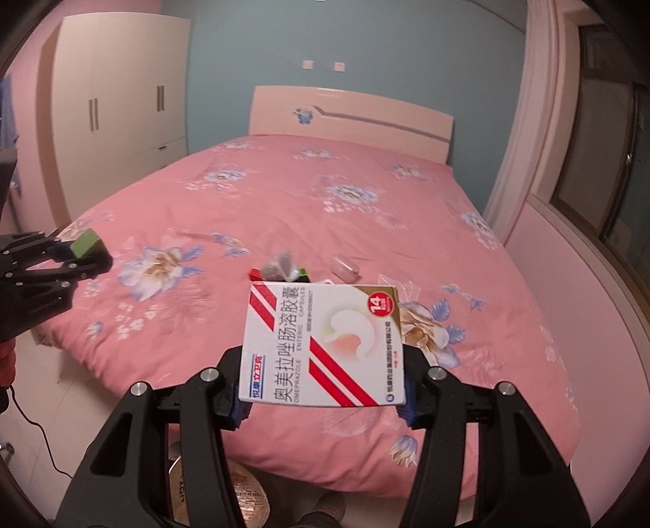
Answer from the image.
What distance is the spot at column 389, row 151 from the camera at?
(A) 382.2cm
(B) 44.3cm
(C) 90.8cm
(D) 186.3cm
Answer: (D)
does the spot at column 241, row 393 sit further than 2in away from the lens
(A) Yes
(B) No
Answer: (A)
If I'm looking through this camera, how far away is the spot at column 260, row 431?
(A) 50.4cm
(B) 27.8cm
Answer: (B)
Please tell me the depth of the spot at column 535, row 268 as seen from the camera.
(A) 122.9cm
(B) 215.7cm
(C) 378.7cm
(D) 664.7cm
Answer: (A)
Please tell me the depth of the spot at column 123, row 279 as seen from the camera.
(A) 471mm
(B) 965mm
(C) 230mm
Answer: (A)
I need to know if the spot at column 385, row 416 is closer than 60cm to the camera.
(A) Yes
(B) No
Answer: (A)
